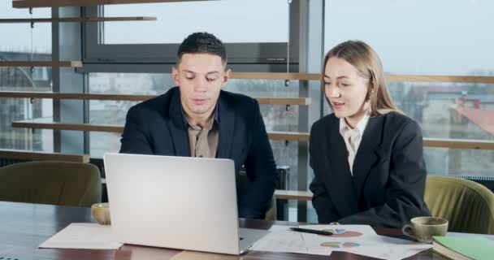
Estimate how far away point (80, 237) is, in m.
1.771
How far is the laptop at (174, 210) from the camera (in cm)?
159.1
